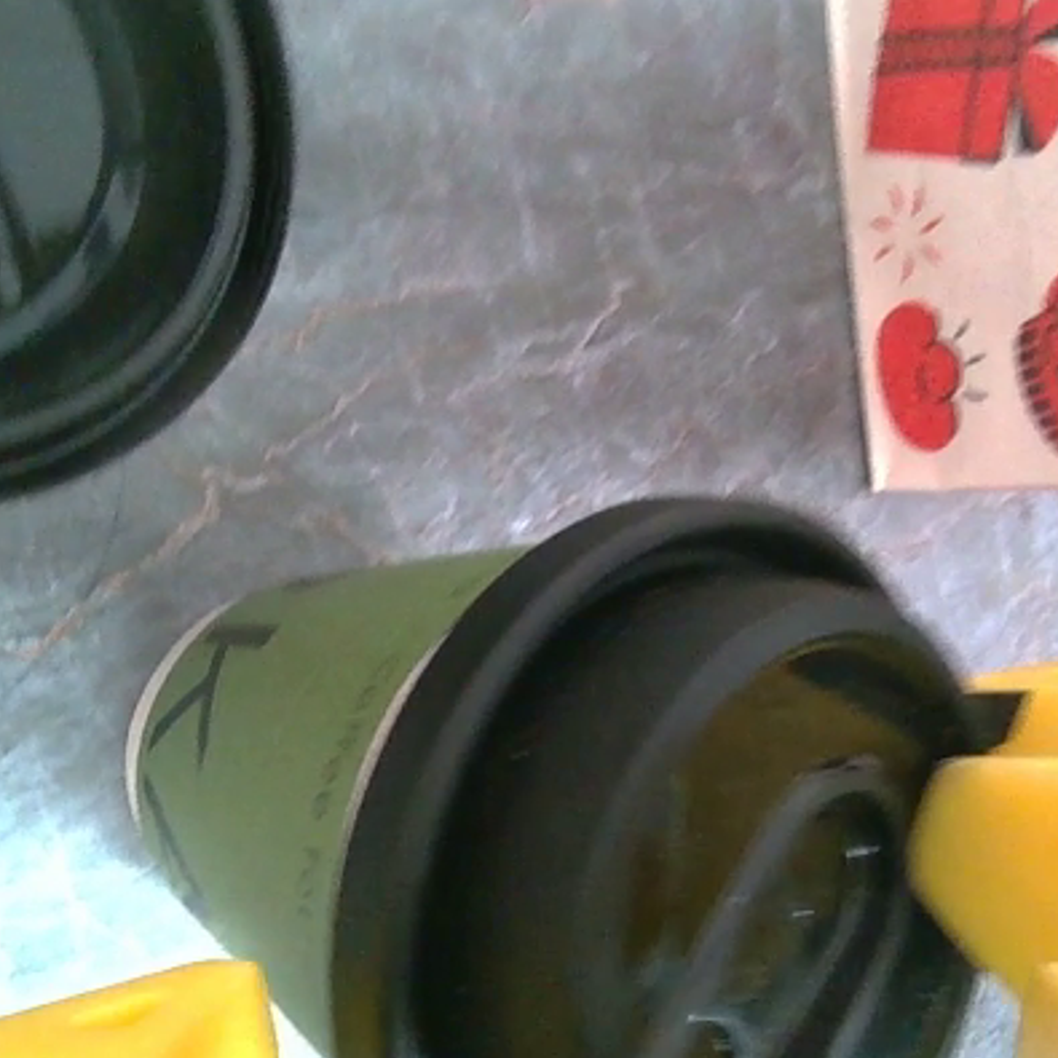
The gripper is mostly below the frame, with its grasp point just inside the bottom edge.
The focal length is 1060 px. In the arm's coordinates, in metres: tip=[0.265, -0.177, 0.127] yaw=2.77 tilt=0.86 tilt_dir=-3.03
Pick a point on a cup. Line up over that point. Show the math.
Cup: at (295, 753)
Going straight down, the gripper lands at: (643, 1011)
Gap right in the picture ≈ -0.009 m
Gap up in the picture ≈ 0.018 m
Picture right, in the arm's axes = (cos(yaw), sin(yaw)) = (cos(2.77), sin(2.77)) = (-0.932, 0.363)
Picture up, in the arm's axes = (-sin(yaw), cos(yaw)) = (-0.363, -0.932)
Move = gap right × picture right + gap up × picture up = -0.009 × (-0.932, 0.363) + 0.018 × (-0.363, -0.932) = (0.002, -0.020) m
Goal = tip + move = (0.265, -0.177) + (0.002, -0.020) = (0.267, -0.197) m
Distance to move = √(0.002² + (-0.020)²) = 0.02010 m
Lined up before moving (within 0.02 m)? 0.02010 ≥ 0.02, so no
